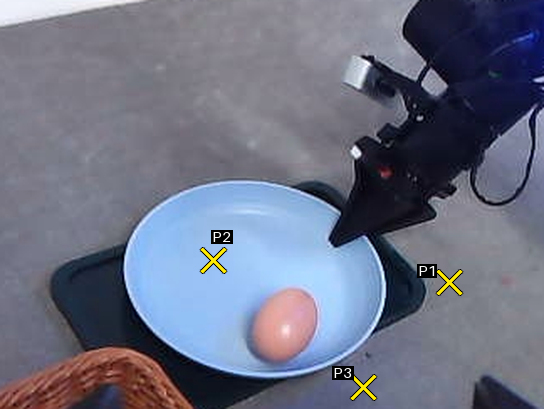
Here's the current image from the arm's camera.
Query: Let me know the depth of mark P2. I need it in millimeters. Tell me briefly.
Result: I'd estimate 630mm.
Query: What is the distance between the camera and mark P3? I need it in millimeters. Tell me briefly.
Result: It's about 565mm away.
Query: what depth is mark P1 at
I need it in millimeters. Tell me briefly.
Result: Mark P1 sits about 661mm away.
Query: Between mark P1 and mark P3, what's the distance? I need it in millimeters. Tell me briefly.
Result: About 147mm.
